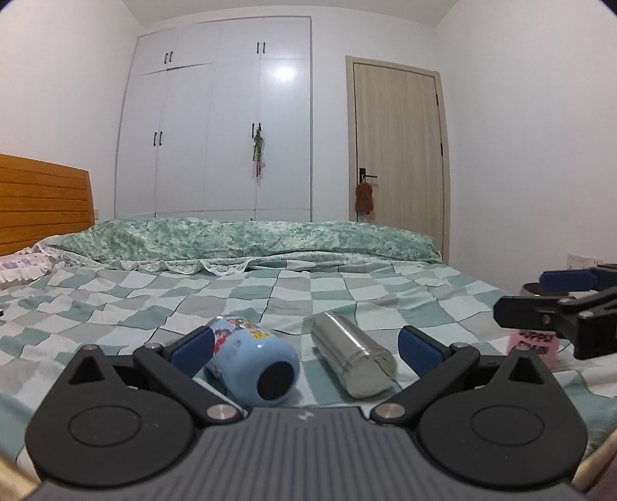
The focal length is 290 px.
Is a checked bedspread in the frame? Write 1 for yes and 0 for no.
1
Find the depth of the point at x=305, y=219. [inches]
About 87.1 inches from the camera.
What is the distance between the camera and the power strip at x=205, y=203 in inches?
I can't see the power strip here.
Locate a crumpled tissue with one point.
I can't tell, because I don't see any crumpled tissue.
Is the point at x=150, y=232 set back farther from the camera than the point at x=324, y=338? Write 1 for yes and 0 for no.
1
